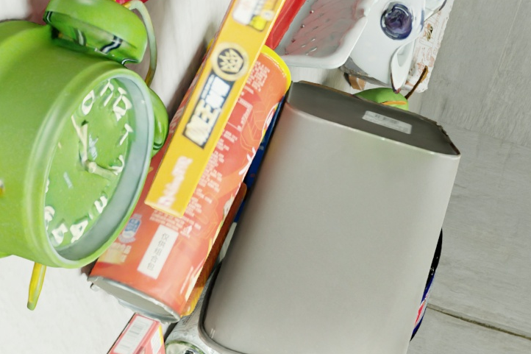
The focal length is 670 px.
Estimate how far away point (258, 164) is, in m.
0.743
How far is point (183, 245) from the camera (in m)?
0.468
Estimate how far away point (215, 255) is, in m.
0.670
